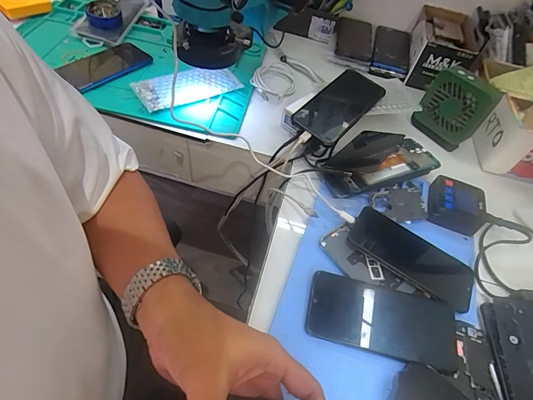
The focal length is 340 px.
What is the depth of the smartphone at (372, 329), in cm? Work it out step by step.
Edge pixels: (308, 300), (455, 341)
True size parallel to the image plane ~ 16.4 cm
Size in pixels = sqrt((455 - 308)**2 + (341 - 300)**2) = 153 px
Distance from the camera = focal length * true size / size in pixels = 340 * 16.4 / 153 = 36.4 cm
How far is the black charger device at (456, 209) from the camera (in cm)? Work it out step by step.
Edge pixels: (428, 195), (485, 216)
True size parallel to the image plane ~ 8.6 cm
Size in pixels = sqrt((485 - 428)**2 + (216 - 195)**2) = 61 px
Distance from the camera = focal length * true size / size in pixels = 340 * 8.6 / 61 = 47.9 cm
